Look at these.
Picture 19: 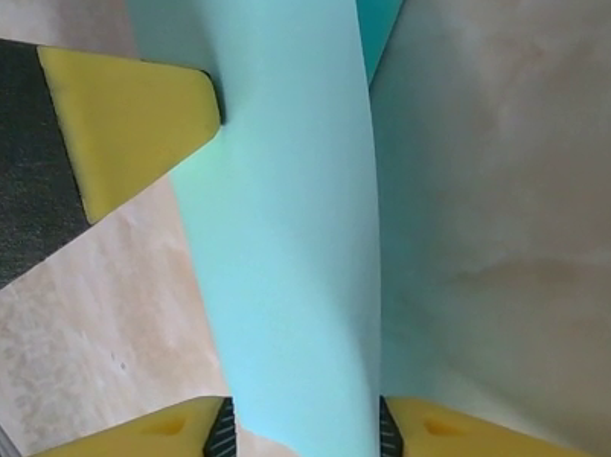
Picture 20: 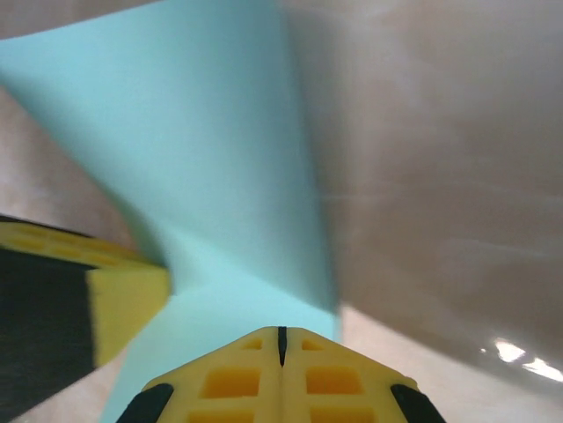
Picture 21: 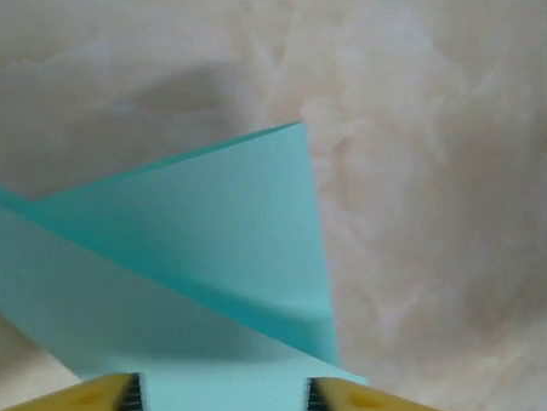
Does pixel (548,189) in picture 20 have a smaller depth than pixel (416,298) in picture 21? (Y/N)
Y

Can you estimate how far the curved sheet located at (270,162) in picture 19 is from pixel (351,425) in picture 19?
approx. 5.9 centimeters

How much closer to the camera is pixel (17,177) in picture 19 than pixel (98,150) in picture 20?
3.6 centimeters

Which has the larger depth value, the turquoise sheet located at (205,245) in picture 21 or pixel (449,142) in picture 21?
pixel (449,142) in picture 21

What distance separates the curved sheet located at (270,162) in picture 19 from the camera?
approx. 12.8 centimeters

